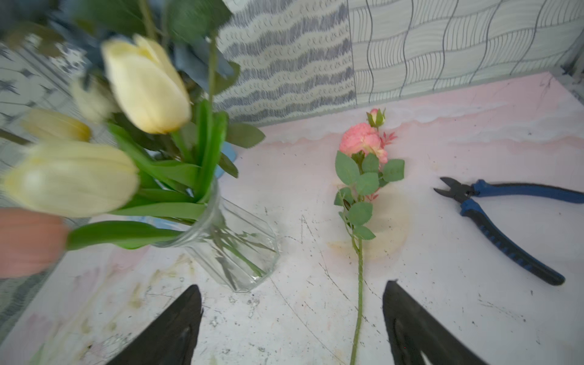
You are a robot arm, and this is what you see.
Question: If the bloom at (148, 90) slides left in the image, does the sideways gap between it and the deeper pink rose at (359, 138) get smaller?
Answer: no

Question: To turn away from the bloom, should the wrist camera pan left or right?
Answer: right

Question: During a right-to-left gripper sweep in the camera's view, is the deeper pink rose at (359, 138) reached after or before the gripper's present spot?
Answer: before

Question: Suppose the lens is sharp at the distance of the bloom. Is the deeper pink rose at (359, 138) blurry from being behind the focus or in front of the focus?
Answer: behind the focus

